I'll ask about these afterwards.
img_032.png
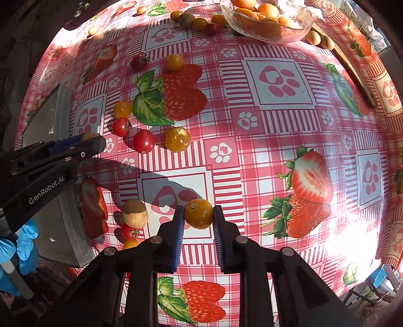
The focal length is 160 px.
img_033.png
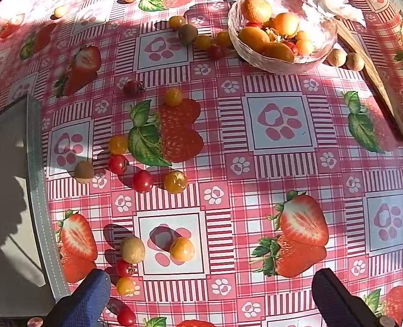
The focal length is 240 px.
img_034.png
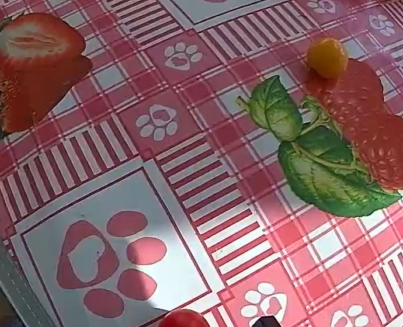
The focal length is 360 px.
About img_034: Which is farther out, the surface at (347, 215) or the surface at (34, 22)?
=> Probably the surface at (34, 22).
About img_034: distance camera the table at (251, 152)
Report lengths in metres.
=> 0.166 meters from the camera.
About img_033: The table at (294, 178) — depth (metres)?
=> Approximately 0.241 meters.
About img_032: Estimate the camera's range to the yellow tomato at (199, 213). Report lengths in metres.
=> Maybe 0.109 meters.
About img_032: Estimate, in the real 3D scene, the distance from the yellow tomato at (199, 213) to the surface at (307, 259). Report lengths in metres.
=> 0.136 meters or so.
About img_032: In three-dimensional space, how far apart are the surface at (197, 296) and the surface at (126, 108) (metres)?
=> roughly 0.229 meters
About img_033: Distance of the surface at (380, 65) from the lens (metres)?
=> Looks like 0.263 meters.
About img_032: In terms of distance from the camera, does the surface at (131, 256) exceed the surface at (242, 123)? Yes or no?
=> no
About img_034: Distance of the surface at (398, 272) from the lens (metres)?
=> Its depth is about 0.147 meters.
